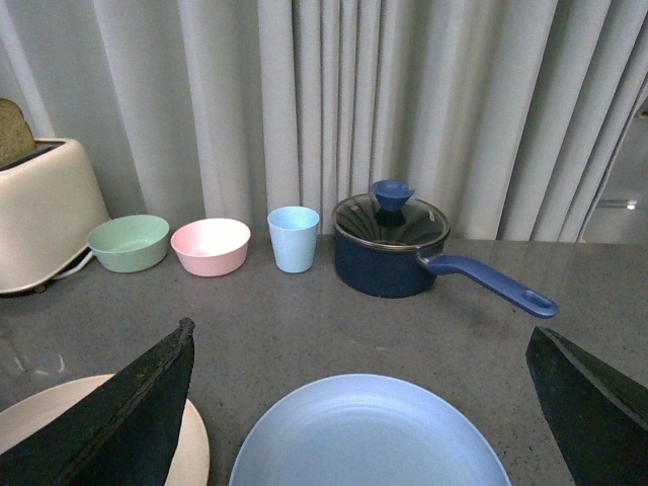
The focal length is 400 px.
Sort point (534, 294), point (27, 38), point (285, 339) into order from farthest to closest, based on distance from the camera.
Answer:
point (27, 38), point (285, 339), point (534, 294)

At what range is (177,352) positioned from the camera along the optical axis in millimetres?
88

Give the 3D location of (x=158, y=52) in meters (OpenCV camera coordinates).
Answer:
(-0.244, -0.288, 0.588)

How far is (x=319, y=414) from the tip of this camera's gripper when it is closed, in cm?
31.1

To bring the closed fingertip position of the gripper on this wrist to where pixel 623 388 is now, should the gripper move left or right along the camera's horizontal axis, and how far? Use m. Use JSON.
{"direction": "right", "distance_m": 0.048}

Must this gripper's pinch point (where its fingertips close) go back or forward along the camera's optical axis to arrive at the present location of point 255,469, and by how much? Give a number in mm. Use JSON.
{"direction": "forward", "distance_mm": 224}

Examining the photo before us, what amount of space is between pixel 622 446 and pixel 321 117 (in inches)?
23.03

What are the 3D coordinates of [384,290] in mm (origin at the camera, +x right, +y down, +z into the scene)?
(82, 57, 550)

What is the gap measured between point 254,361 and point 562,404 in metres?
0.399

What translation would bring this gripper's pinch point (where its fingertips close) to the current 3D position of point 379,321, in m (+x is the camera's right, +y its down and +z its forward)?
(0.062, 0.072, 0.416)

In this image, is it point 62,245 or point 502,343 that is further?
point 62,245

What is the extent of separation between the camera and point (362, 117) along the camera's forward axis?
60.1 centimetres

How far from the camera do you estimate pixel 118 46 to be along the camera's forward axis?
21.75 inches

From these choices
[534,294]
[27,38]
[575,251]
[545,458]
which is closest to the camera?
[545,458]

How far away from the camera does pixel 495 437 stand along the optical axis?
37.7 centimetres

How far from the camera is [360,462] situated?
0.348 m

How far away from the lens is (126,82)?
57.8cm

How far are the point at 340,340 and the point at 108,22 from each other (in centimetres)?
51.9

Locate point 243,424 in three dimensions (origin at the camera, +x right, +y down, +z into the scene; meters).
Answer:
(-0.077, 0.169, 0.383)

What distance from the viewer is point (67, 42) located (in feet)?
1.922

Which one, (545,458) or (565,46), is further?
(565,46)

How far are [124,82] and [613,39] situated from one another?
2.230ft

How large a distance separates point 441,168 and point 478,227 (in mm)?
133

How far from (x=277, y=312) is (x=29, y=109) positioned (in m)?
0.493

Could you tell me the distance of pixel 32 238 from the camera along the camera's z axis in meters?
0.534

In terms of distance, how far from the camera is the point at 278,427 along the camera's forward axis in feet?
1.180

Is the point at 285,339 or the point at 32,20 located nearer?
the point at 285,339
